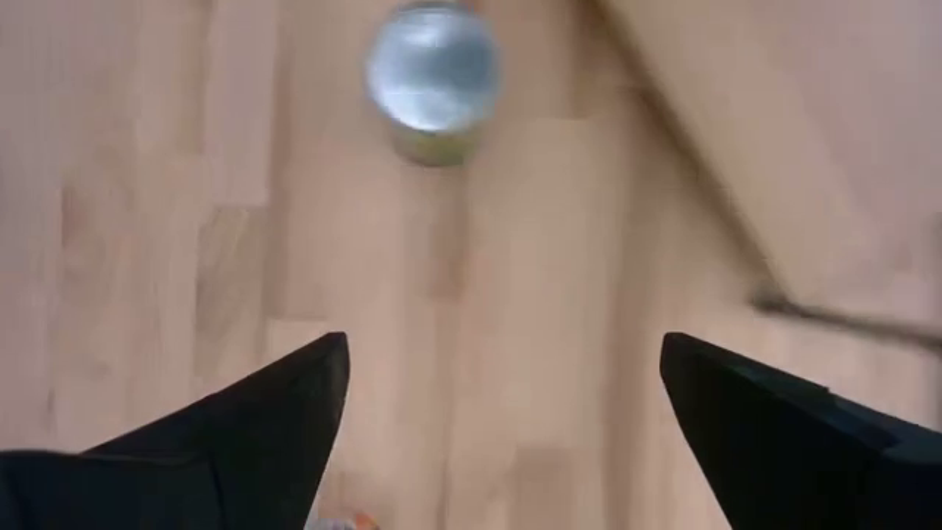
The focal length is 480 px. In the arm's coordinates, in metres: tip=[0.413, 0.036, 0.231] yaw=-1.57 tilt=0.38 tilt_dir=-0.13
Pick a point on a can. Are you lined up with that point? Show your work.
Can: at (433, 72)
Spot straight below the gripper: (465, 300)
Error right in the picture ≈ -0.021 m
Error up in the picture ≈ 0.123 m
Picture right, in the arm's axes = (cos(yaw), sin(yaw)) = (cos(-1.57), sin(-1.57)) = (0.001, -1.000)
Picture up, in the arm's axes = (-sin(yaw), cos(yaw)) = (1.000, 0.001)
Move = error right · picture right + error up · picture up = -0.021 · (0.001, -1.000) + 0.123 · (1.000, 0.001) = (0.123, 0.021) m
New position = tip + move = (0.413, 0.036) + (0.123, 0.021) = (0.536, 0.057) m
Distance to move = √(0.123² + 0.021²) = 0.125 m
Lined up (within 0.02 m)? 0.125 ≥ 0.02, so no
